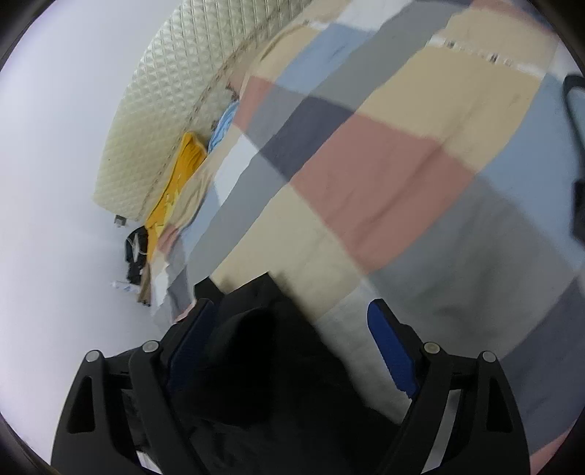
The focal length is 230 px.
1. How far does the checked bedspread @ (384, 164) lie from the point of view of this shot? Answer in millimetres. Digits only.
261
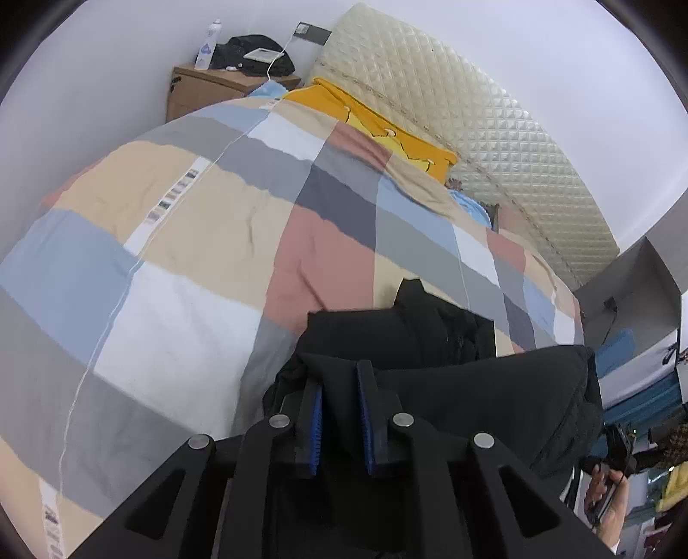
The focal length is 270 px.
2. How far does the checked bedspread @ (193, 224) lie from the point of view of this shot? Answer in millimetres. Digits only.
330
